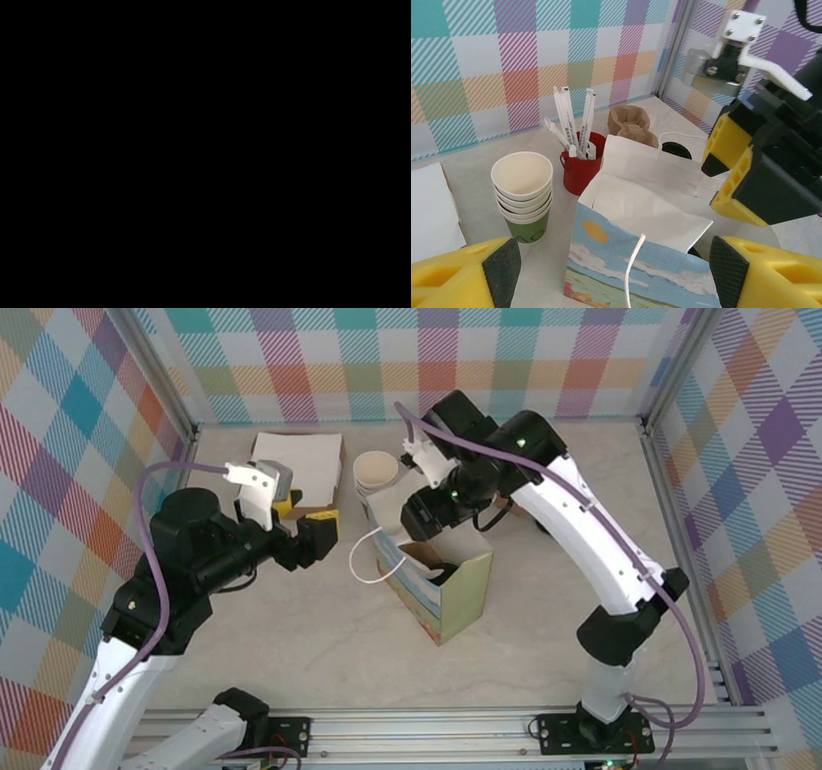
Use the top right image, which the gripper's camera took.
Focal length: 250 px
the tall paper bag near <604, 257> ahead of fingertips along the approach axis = 0.130 m.
